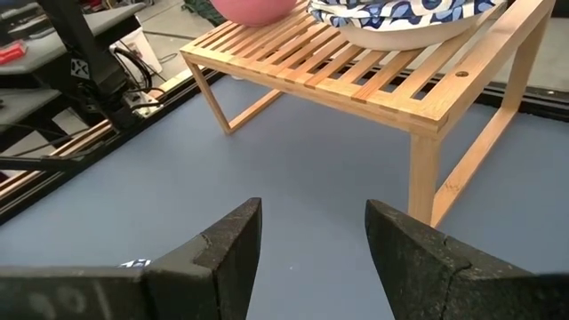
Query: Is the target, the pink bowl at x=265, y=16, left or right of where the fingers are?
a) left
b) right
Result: a)
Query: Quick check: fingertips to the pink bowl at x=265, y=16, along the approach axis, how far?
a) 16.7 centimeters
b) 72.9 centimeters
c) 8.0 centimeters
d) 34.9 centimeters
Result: d)
